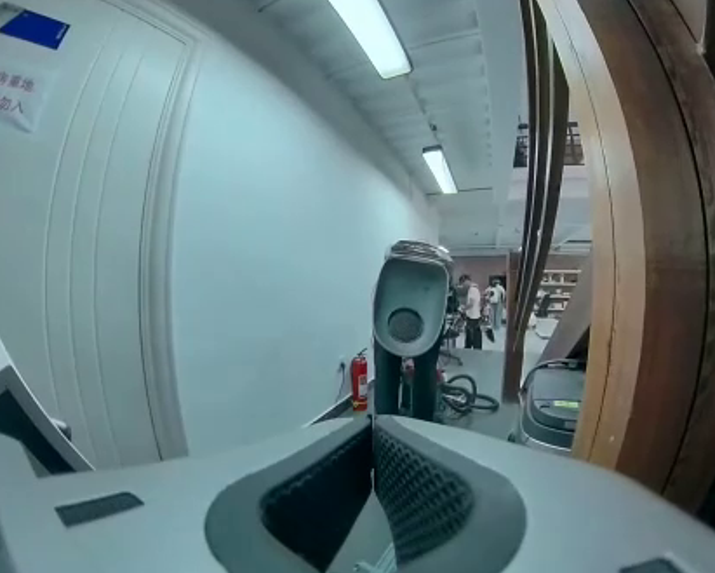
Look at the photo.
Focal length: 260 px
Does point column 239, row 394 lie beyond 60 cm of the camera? yep
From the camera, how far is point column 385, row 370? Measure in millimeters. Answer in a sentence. Looking through the camera, point column 385, row 370 is about 1392 mm away.
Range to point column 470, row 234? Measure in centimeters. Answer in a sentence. The z-distance from the camera to point column 470, row 234 is 415.3 cm.
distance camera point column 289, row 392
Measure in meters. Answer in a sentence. The distance between the lens and point column 289, row 392 is 1.535 m.
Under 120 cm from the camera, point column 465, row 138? nope
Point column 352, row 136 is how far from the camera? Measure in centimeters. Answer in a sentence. The estimated depth of point column 352, row 136 from the camera is 211.3 cm.
